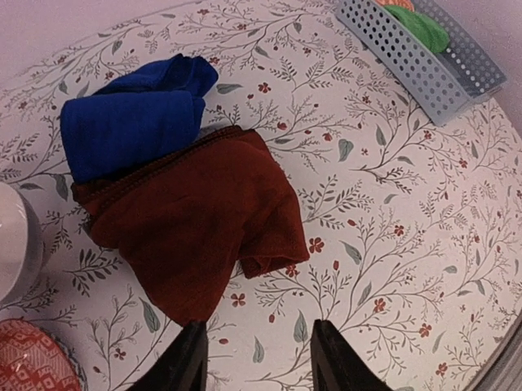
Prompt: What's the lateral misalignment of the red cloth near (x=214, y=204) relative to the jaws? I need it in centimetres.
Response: Just about 3.4 centimetres to the left.

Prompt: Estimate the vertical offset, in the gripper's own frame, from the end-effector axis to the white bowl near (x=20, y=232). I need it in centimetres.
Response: The gripper should go 4.5 centimetres down.

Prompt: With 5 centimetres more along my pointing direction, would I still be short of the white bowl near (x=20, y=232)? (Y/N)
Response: Y

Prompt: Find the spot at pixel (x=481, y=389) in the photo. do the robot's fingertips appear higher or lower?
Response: In the photo, the robot's fingertips appear higher than the spot at pixel (x=481, y=389).

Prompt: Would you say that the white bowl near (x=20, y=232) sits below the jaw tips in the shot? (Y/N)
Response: N.

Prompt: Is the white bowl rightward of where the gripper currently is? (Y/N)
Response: N

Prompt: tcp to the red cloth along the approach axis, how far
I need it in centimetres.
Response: About 12.5 centimetres along the axis.

